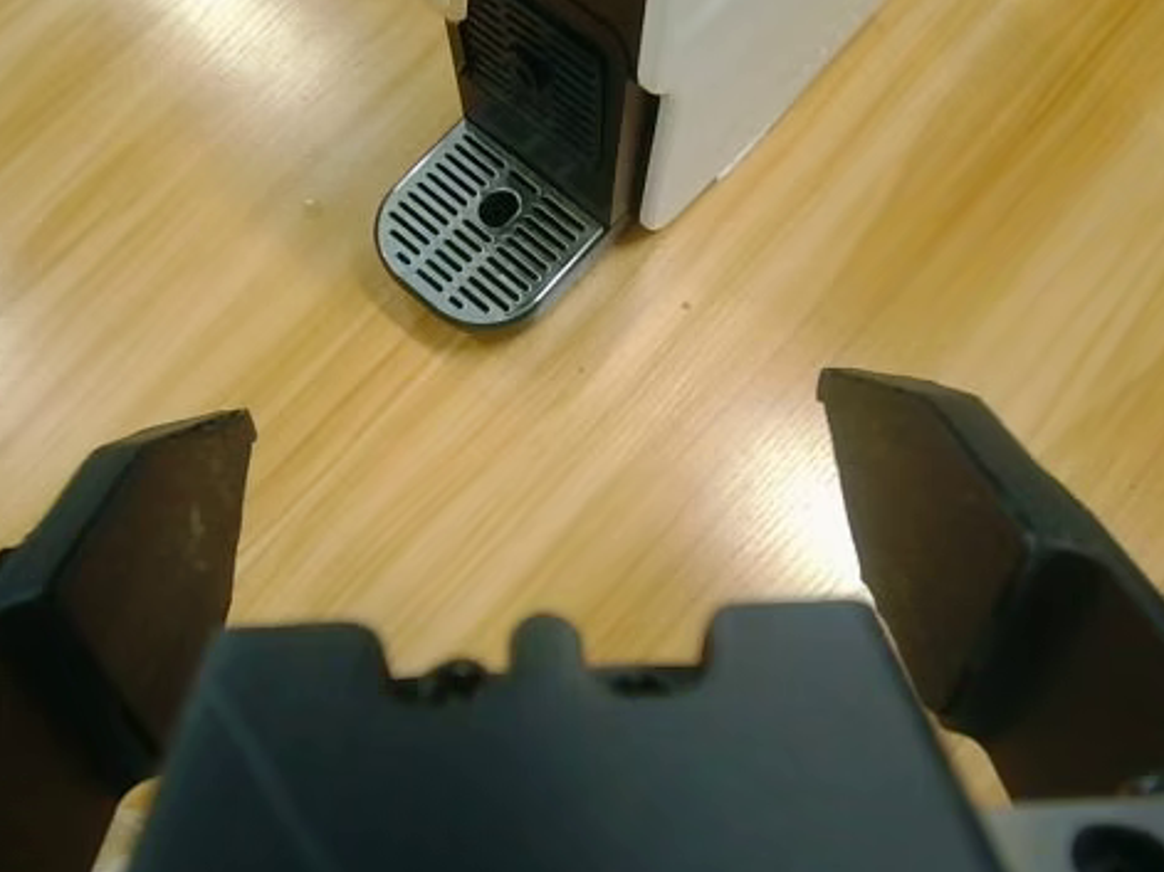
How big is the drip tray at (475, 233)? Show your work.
Real size: about 8.4 cm
Edge pixels: (405, 177), (551, 295)
Size in the image = sqrt((551 - 405)^2 + (295 - 177)^2) = 188 px
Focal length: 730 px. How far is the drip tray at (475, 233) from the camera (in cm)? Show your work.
Depth = focal length * real size / size in the image = 730 * 8.4 / 188 = 32.6 cm
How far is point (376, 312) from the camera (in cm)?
33.3
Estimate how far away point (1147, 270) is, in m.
0.325
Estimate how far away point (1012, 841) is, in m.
0.048
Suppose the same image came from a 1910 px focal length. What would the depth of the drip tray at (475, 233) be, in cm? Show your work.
Depth = focal length * real size / size in the image = 1910 * 8.4 / 188 = 85.3 cm
